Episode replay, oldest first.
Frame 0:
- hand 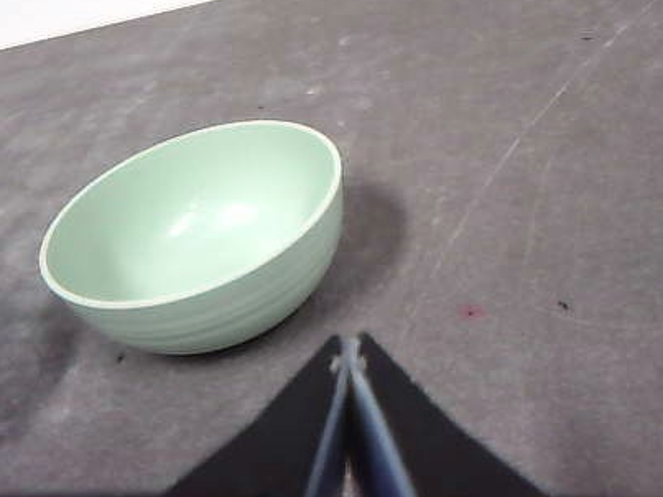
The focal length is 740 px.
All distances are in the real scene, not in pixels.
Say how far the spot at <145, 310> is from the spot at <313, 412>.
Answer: 18.5 centimeters
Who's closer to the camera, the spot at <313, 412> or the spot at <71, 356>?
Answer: The spot at <313, 412>
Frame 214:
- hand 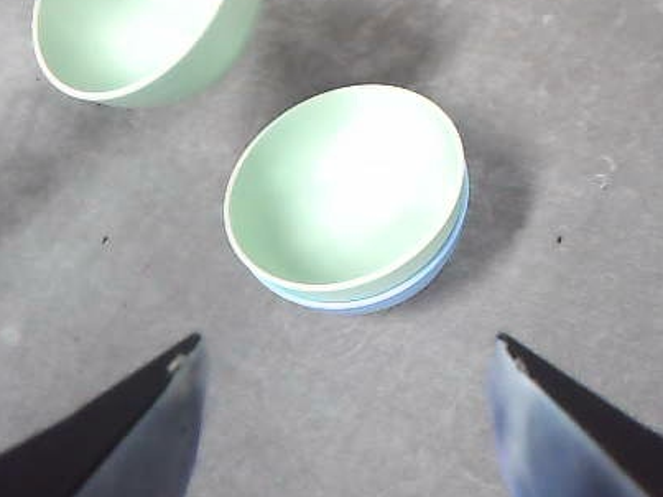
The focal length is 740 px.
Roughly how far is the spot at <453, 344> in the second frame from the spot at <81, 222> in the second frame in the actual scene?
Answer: 27.7 centimeters
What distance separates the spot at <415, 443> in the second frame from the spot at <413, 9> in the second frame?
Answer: 30.8 centimeters
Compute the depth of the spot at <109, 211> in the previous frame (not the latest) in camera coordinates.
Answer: 36.6 centimeters
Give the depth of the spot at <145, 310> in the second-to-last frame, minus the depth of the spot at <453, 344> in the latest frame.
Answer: -14.3 centimeters
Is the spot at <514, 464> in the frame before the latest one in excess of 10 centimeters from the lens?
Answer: Yes
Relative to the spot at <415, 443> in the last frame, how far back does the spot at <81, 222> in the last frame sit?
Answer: 12.7 centimeters
